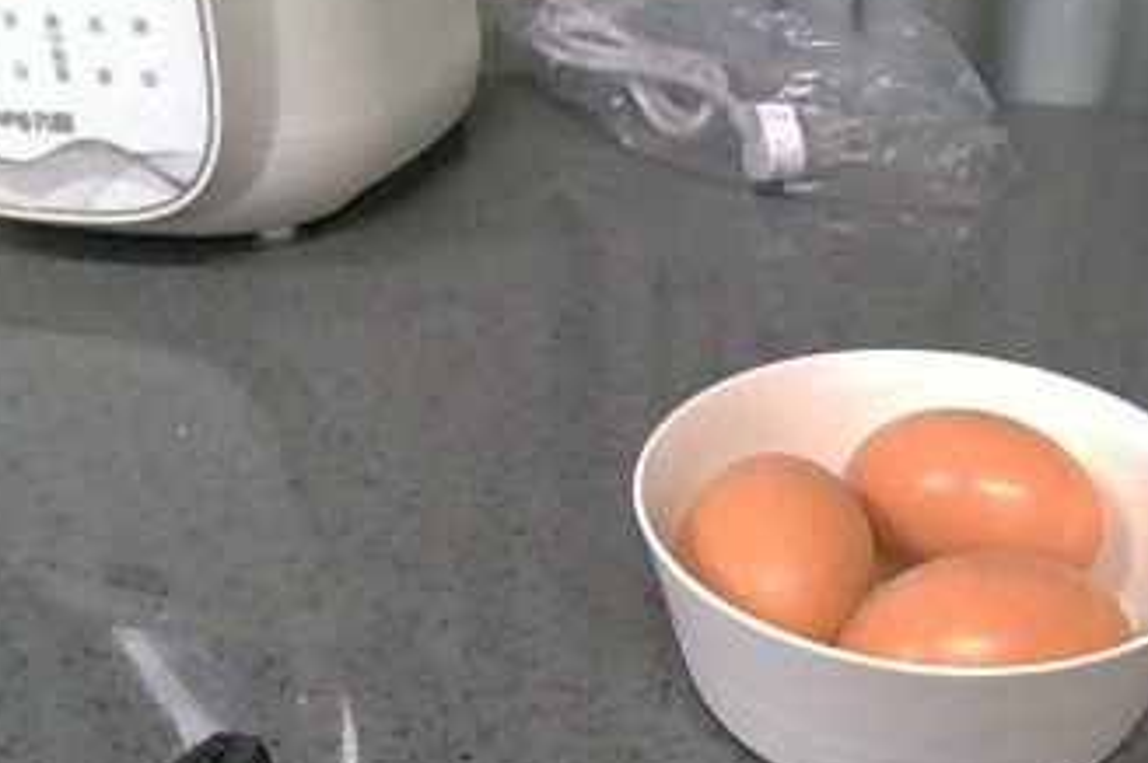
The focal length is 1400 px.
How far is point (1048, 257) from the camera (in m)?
0.498
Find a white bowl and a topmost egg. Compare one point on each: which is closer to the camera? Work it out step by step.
White bowl: pixel (897, 733), depth ≈ 24.0 cm
Topmost egg: pixel (953, 477), depth ≈ 29.3 cm
Compare the depths: 24.0 < 29.3
Closer: white bowl
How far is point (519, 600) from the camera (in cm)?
31.7
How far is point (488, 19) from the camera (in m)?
0.650
